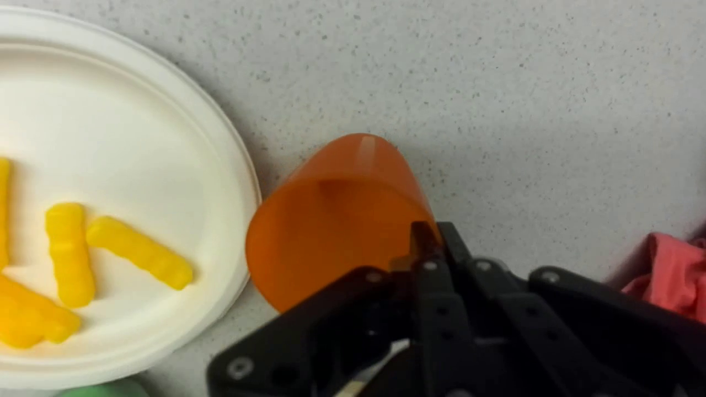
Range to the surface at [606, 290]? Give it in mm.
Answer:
Maybe 115 millimetres.
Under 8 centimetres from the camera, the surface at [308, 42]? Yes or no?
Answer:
no
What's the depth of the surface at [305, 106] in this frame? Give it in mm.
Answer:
Around 213 millimetres.
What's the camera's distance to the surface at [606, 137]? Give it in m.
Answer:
I'd say 0.290 metres.
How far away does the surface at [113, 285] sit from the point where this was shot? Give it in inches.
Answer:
Close to 8.2 inches.
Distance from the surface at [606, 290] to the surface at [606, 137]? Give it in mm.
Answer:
My estimate is 217 millimetres.
